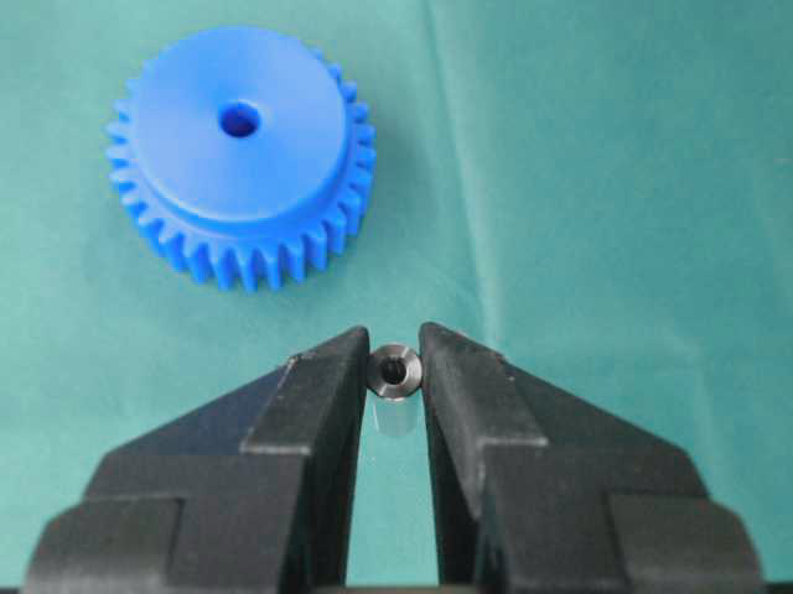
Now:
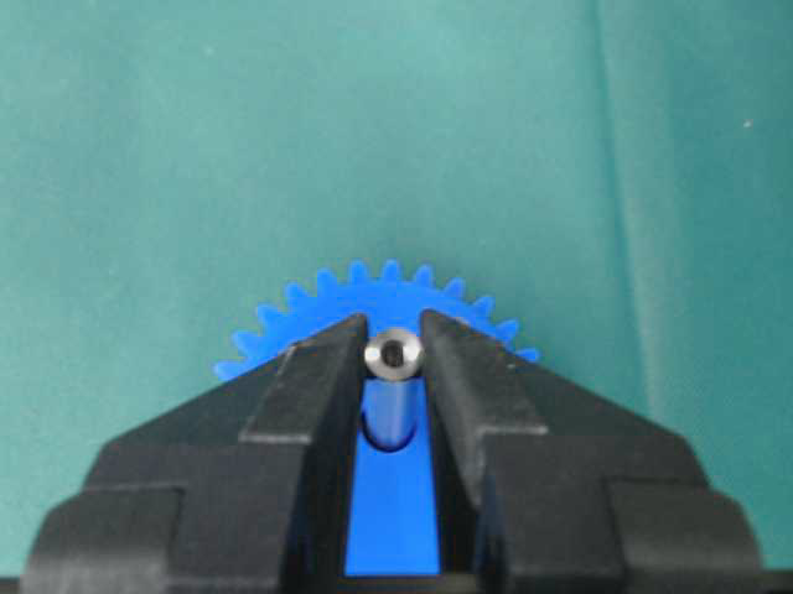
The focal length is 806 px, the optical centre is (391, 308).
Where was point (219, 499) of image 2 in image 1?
on the gripper
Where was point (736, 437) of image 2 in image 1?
[499, 93]
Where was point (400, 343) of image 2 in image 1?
moved
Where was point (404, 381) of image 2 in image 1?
moved
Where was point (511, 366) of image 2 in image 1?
on the gripper
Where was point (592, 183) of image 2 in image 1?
out of view
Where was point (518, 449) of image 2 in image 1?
on the gripper
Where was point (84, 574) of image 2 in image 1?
on the gripper
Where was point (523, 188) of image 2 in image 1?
out of view
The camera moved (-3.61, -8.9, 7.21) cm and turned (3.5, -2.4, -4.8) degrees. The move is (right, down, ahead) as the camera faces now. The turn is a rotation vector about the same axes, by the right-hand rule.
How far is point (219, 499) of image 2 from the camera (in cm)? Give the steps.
Match in image 1: it moves with the camera, so can't triangulate
Depth by eye: about 7.9 cm
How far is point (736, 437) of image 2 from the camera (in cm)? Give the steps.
Match in image 1: (499, 93)
Lens distortion: small
With the camera's turn undone = (499, 93) rotated by (-3.5, 2.4, 4.8) degrees = (547, 155)
Shift in y = 155 - 437 = -282 px
Pixels from centre = 155 - 308 = -153 px
Depth = (focal length * move down - pixels from centre * move ahead) / shift = (806 * (-8.9) - (-153) * 7.21) / (-282) = (-7173.4 - (-1103.13)) / (-282) = -6070.27 / (-282) = 21.5 cm
